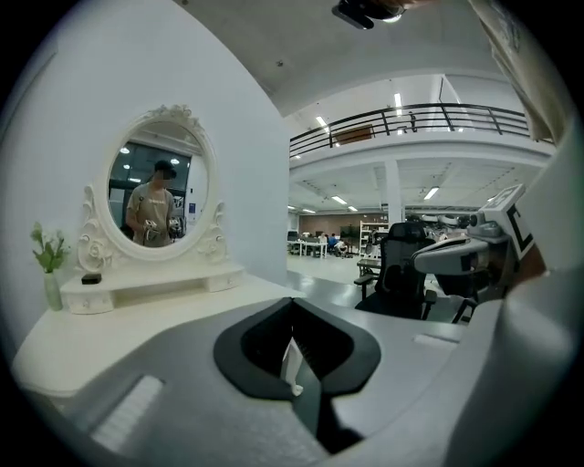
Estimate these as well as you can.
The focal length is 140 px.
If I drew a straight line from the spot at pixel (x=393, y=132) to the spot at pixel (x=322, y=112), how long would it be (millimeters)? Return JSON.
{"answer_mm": 2834}

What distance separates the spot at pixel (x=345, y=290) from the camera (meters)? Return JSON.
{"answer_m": 2.546}

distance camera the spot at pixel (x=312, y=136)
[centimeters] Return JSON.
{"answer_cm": 333.8}

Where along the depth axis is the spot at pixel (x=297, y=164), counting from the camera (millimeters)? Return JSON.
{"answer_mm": 3361}

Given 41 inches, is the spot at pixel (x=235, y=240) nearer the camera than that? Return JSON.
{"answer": true}

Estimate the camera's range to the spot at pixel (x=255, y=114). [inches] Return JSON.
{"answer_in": 32.8}

